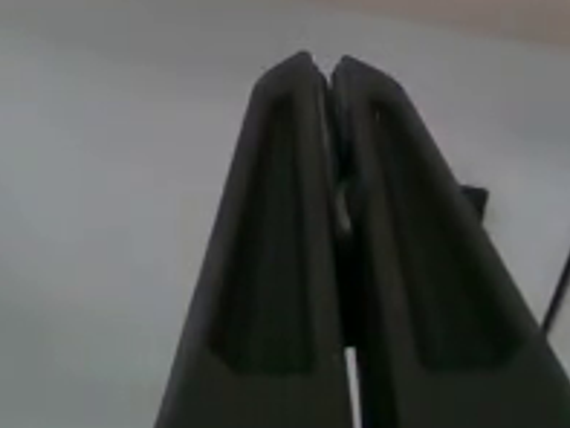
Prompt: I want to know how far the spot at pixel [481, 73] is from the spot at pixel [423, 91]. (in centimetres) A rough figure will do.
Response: 2 cm

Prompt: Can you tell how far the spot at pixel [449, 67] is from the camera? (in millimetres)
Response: 292 mm

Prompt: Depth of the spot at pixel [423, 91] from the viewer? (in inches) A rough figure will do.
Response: 12 in

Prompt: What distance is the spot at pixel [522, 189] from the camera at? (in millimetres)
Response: 327 mm

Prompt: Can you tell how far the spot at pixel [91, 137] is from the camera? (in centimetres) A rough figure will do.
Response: 36 cm

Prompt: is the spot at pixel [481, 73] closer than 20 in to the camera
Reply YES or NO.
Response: YES

